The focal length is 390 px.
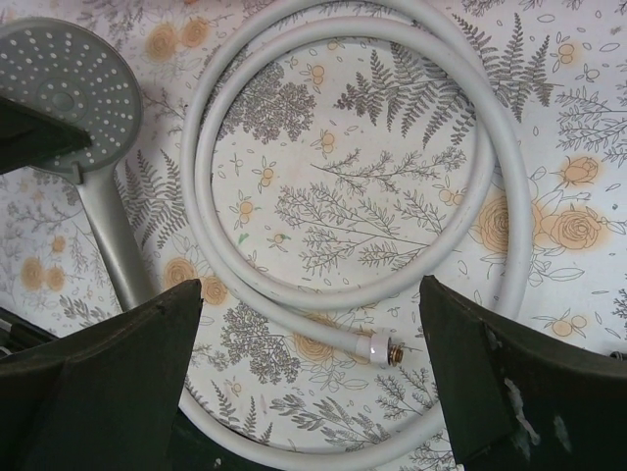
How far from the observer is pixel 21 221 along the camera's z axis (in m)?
0.456

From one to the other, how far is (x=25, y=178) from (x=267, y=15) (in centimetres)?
35.1

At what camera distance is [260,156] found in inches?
13.47

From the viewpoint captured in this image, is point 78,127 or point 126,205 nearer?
point 78,127

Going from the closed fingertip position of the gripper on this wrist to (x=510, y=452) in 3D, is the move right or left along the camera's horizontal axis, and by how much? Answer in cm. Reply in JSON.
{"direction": "right", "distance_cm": 4.3}

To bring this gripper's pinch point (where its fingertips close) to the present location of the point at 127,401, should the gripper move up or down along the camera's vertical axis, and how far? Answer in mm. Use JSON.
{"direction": "down", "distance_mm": 19}

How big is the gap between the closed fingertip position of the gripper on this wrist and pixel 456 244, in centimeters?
16.4

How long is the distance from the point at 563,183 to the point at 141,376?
27.7 centimetres

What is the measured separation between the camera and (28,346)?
44.2 cm

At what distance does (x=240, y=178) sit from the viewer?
0.349 metres

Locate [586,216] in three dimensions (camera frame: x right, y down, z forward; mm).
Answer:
(181, -16, 253)

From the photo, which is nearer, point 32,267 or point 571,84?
point 571,84

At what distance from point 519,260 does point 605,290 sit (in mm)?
62

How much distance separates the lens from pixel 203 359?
358mm

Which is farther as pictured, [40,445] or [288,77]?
[288,77]

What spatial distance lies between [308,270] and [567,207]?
0.194 m

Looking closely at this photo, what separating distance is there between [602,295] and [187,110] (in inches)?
14.16

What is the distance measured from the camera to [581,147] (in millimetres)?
255

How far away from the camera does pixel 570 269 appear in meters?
0.256

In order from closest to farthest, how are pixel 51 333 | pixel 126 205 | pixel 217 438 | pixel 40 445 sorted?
pixel 40 445, pixel 217 438, pixel 126 205, pixel 51 333

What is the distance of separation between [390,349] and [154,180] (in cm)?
27.7

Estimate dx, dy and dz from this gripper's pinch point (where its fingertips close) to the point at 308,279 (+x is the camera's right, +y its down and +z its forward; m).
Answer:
(-0.003, 0.014, 0.174)

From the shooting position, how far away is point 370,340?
29.2cm

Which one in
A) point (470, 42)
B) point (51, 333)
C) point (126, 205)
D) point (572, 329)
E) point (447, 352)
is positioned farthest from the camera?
point (51, 333)

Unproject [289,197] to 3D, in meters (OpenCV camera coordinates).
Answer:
(-0.021, -0.036, 0.331)

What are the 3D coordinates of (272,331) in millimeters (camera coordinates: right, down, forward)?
(-36, 79, 334)

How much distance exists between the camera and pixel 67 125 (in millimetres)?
307
